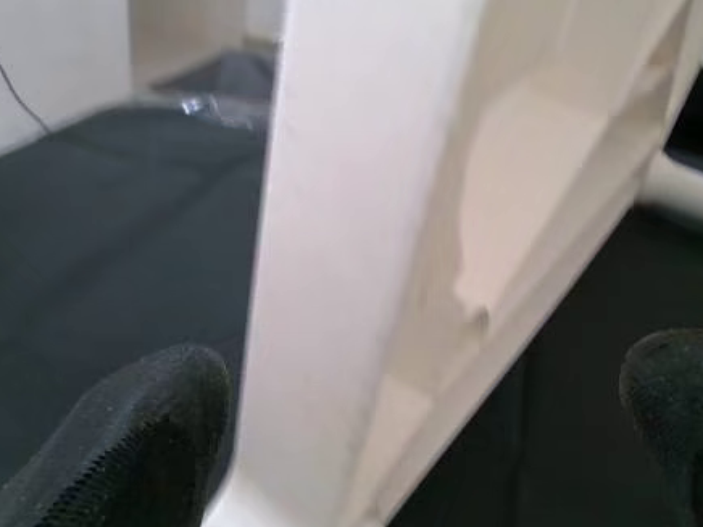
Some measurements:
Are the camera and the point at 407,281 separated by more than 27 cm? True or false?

false

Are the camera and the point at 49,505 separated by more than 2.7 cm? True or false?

true

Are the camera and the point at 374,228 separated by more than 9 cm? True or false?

true

